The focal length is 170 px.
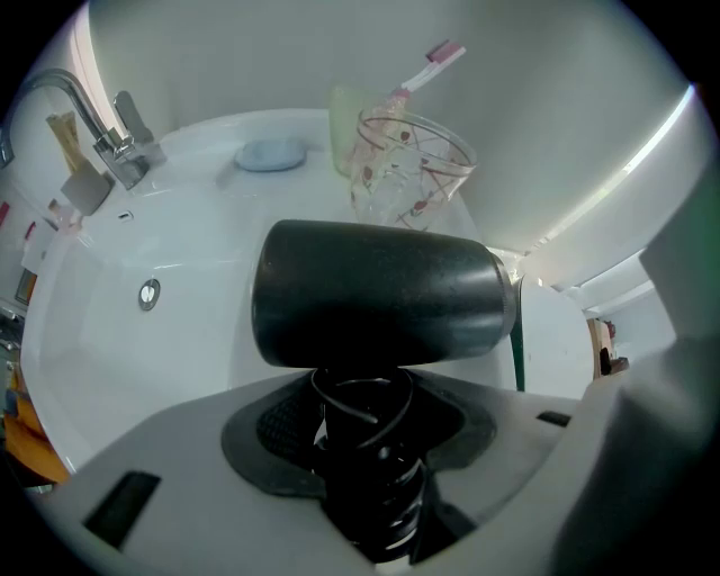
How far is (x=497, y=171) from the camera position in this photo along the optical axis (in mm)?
351

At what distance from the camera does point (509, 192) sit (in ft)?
1.33

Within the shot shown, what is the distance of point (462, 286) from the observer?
0.254ft

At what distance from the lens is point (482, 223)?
54.6cm

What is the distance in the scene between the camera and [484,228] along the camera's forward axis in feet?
1.88

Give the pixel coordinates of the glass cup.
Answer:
(411, 169)

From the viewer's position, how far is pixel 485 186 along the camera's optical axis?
404 millimetres

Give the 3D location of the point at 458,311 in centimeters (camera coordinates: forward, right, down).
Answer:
(7.8, 4.8, 1.2)

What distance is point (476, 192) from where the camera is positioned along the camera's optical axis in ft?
1.42

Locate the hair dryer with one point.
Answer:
(377, 294)

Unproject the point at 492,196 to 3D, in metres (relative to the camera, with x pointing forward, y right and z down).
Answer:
(0.431, 0.423, -0.297)

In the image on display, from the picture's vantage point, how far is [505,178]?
36.2 cm
